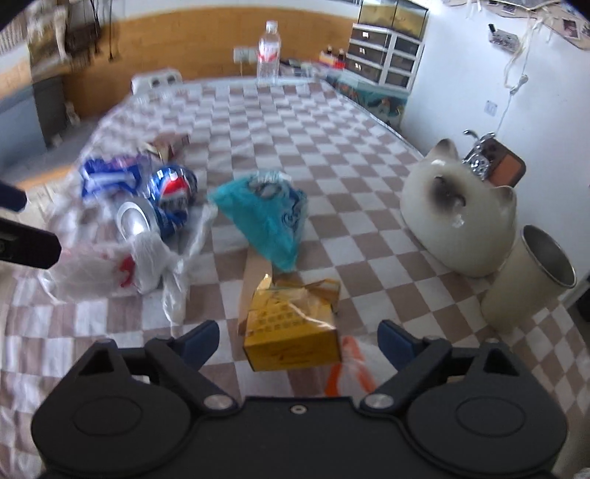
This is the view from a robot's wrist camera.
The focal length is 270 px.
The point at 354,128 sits 55.3 centimetres from the camera.
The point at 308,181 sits 37.8 centimetres from the camera.
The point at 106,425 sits 3.9 centimetres from the camera.
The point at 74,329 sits 18.1 centimetres from the camera.
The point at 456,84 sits 84.2 centimetres from the camera.
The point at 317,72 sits 115.1 centimetres from the camera.
